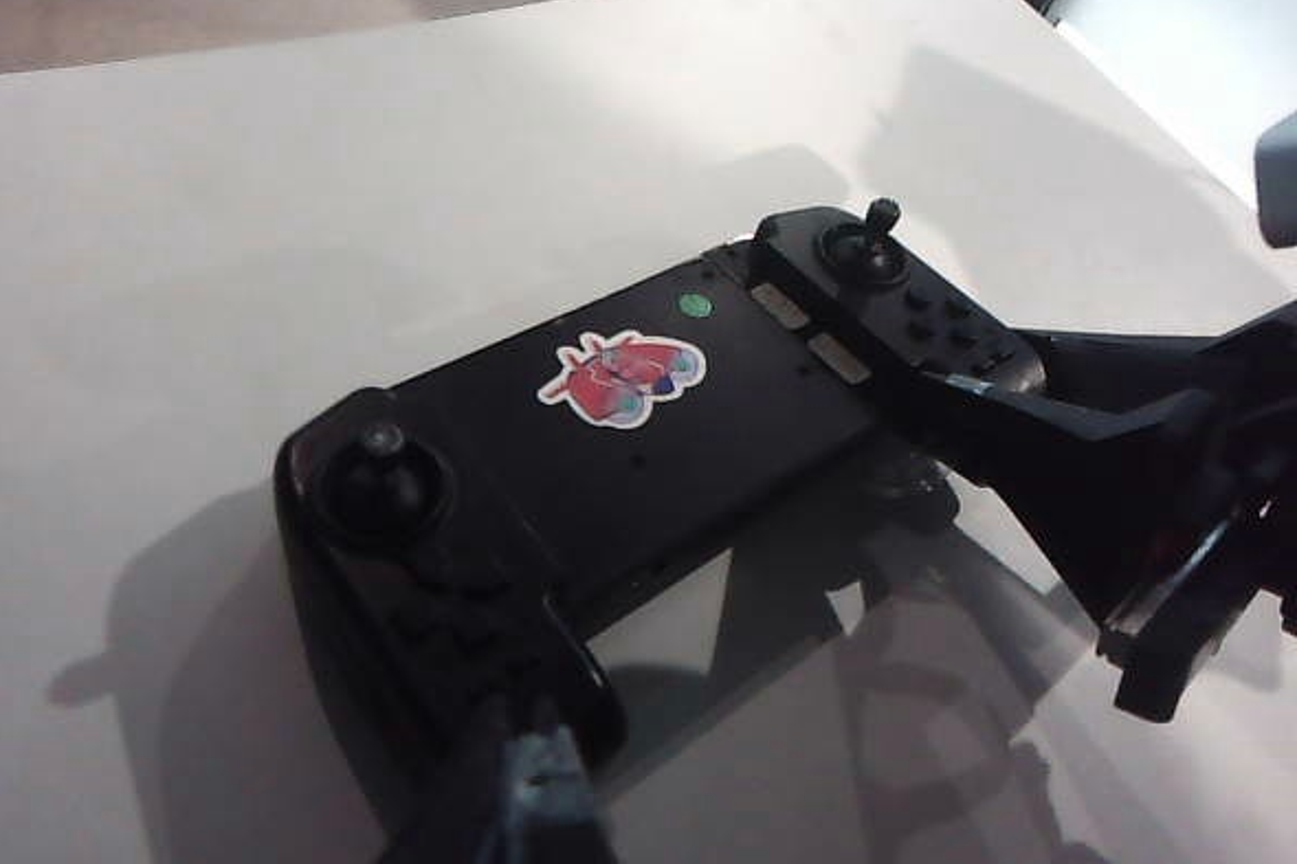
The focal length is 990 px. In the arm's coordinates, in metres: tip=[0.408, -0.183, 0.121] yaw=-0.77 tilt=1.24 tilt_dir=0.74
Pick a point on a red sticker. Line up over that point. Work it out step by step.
Red sticker: pixel (621, 377)
Going straight down, the gripper lands: below the image
Error right in the image ~ 0.033 m
Error up in the image ~ 0.144 m
Image right, in the arm's axes = (cos(yaw), sin(yaw)) = (cos(-0.77), sin(-0.77)) = (0.718, -0.696)
Image up, in the arm's axes = (-sin(yaw), cos(yaw)) = (0.696, 0.718)
Move = error right * image right + error up * image up = 0.033 * (0.718, -0.696) + 0.144 * (0.696, 0.718) = (0.124, 0.080) m
New position = tip + move = (0.408, -0.183) + (0.124, 0.080) = (0.532, -0.103) m
Distance to move = sqrt(0.124**2 + 0.080**2) = 0.148 m
Lined up already (within 0.02 m)? 0.148 >= 0.02, so no
